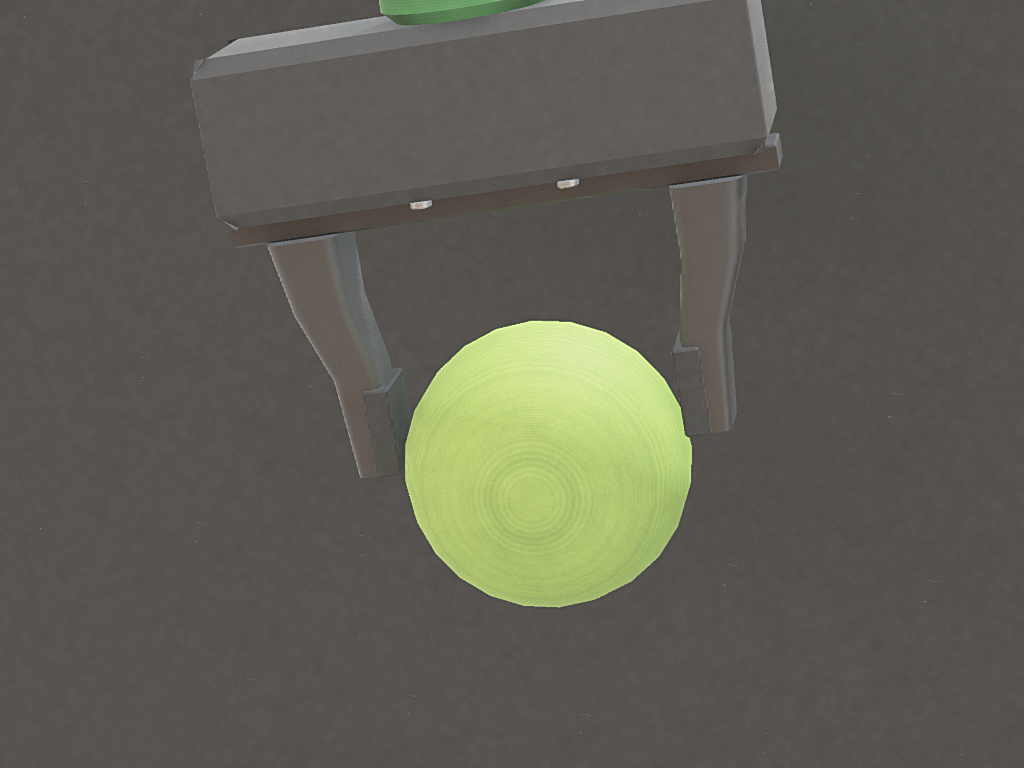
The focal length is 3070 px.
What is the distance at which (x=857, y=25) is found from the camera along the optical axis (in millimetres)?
783

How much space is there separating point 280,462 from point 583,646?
4.35 inches

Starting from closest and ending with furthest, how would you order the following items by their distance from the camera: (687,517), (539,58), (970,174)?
(539,58) < (970,174) < (687,517)

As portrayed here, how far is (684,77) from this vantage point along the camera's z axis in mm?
676

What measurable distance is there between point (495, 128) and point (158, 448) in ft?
1.063

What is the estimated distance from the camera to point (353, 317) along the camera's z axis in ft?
2.333

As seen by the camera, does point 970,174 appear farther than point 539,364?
Yes

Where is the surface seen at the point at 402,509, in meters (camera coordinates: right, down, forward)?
(-0.034, 0.039, 0.947)

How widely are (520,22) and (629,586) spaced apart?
283mm

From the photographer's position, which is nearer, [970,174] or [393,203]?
[393,203]

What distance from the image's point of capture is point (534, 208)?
0.860 metres

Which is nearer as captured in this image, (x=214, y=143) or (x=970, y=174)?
(x=214, y=143)

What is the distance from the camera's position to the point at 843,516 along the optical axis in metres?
0.872

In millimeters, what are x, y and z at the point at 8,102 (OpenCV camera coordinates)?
(-152, -85, 926)

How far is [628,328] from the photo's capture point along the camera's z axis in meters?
0.869

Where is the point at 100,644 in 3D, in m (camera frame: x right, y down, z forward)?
(-0.140, 0.089, 1.044)

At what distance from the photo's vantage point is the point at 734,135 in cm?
67.8

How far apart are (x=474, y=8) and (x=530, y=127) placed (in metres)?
0.029

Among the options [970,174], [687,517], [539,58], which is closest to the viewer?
[539,58]

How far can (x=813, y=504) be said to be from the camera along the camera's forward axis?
875 mm

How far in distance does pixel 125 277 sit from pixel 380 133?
0.273 metres

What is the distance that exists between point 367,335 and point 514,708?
0.283m

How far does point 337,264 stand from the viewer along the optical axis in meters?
0.707
